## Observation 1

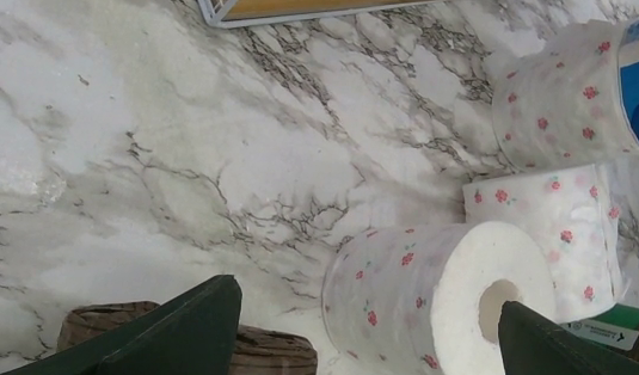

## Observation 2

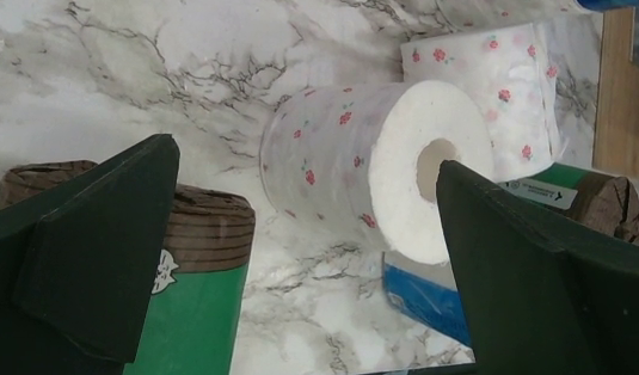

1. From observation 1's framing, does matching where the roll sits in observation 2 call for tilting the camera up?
No.
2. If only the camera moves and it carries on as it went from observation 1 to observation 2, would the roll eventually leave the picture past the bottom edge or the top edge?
The top edge.
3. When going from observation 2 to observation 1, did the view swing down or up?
Up.
